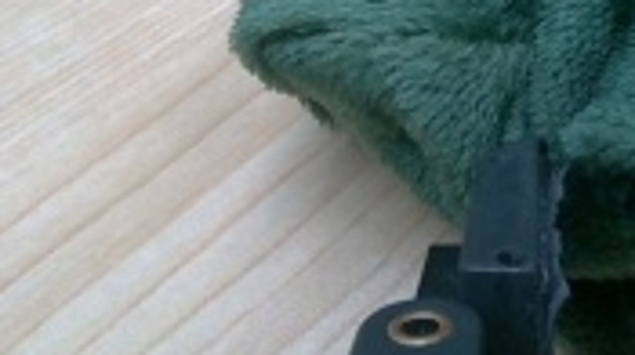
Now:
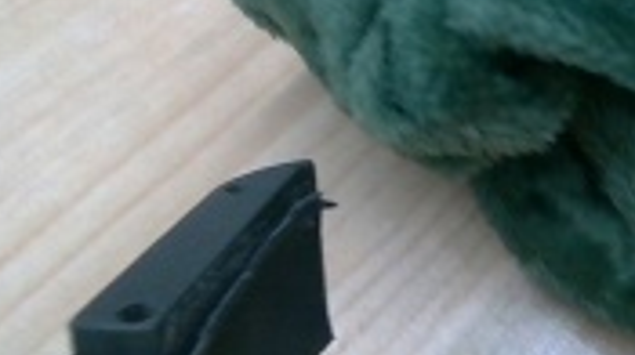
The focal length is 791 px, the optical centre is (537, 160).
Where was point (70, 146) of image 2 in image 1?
[16, 158]
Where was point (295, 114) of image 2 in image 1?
[272, 131]
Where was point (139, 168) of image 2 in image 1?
[93, 185]
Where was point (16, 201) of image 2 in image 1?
out of view
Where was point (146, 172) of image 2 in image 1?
[101, 189]
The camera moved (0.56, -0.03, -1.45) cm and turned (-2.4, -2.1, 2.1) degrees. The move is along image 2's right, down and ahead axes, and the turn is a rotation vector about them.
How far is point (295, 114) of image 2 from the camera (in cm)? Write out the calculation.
Match in image 1: (272, 131)
Lens distortion: small
With the camera's turn undone = (272, 131) rotated by (2.4, 2.1, -2.1) degrees = (302, 107)
Disparity in x = 302 − 295 = 7 px, too small to triangulate
Estimated depth ≈ 16.7 cm
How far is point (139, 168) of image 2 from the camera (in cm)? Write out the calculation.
Match in image 1: (93, 185)
Lens distortion: small
With the camera's turn undone = (93, 185) rotated by (2.4, 2.1, -2.1) degrees = (131, 167)
Disparity in x = 131 − 139 = -8 px, too small to triangulate
Estimated depth ≈ 16.3 cm
